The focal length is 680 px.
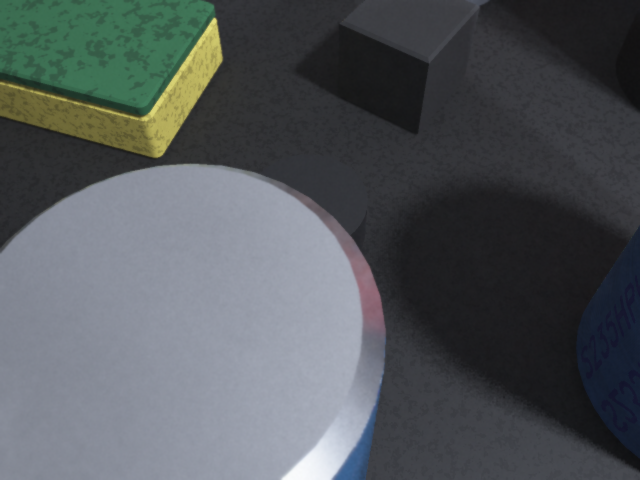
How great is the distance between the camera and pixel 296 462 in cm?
9.8

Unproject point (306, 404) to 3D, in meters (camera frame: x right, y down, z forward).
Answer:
(-0.002, 0.025, 0.103)

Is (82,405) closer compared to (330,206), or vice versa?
(82,405)

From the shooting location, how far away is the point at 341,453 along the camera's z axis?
10.2 centimetres

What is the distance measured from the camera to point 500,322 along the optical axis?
0.766 ft

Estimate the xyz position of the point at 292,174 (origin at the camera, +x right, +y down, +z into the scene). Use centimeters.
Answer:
(-1.0, -2.4, 24.7)

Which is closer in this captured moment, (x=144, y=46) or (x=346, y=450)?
(x=346, y=450)

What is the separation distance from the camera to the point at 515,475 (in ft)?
0.67

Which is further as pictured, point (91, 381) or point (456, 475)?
point (456, 475)

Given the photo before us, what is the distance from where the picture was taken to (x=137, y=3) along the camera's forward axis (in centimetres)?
28.5

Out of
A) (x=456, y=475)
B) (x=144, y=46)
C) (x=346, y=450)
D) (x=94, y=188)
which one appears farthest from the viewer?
(x=144, y=46)

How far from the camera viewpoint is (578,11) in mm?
327

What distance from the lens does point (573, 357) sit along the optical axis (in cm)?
22.6

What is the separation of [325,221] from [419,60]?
148mm

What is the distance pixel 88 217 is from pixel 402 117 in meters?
0.18

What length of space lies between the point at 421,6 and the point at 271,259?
7.22 inches

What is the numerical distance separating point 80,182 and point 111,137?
0.02 metres

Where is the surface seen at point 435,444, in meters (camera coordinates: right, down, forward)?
(0.036, 0.063, 0.210)

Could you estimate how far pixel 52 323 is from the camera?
11.1 centimetres

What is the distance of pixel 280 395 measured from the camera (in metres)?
0.10

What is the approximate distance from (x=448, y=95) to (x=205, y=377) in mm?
216

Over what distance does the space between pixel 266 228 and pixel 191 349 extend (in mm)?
26

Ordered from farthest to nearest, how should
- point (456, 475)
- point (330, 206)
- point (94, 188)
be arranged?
point (330, 206) → point (456, 475) → point (94, 188)
